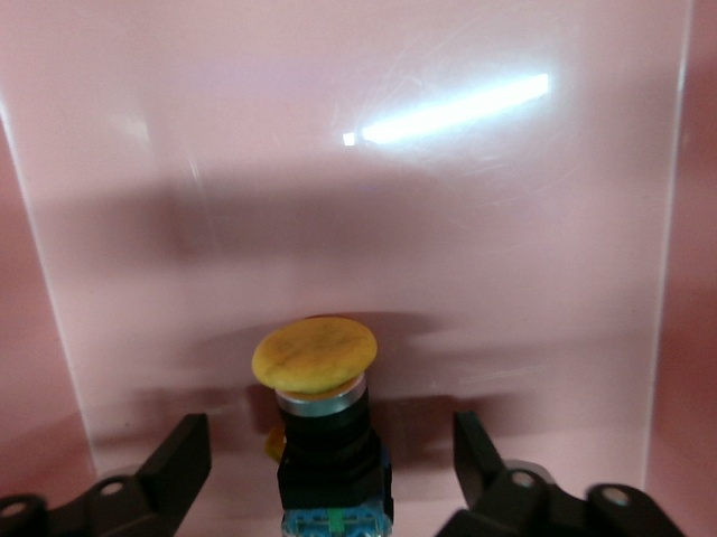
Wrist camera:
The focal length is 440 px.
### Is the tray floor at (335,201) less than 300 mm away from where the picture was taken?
yes

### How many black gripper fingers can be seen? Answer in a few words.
Two gripper fingers

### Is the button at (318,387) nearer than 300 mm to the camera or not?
yes

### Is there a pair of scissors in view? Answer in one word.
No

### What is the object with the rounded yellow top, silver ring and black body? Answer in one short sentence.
It is a mushroom-head push button.

